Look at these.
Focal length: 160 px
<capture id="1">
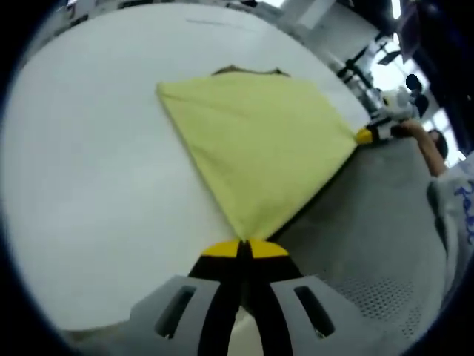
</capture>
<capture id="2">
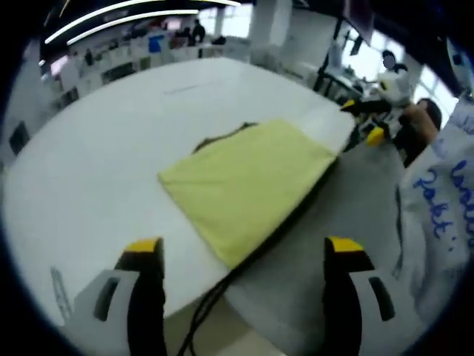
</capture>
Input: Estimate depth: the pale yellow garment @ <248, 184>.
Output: 27.8 centimeters
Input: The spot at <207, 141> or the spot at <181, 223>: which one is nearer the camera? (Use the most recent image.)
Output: The spot at <181, 223>
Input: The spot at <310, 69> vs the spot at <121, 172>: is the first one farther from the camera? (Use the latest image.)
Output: Yes
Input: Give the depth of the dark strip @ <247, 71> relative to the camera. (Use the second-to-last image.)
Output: 23.9 centimeters
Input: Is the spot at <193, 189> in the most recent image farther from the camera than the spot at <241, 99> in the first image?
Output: Yes
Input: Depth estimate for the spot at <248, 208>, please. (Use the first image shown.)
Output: 13.0 centimeters
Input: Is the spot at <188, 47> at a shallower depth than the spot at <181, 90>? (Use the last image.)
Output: No
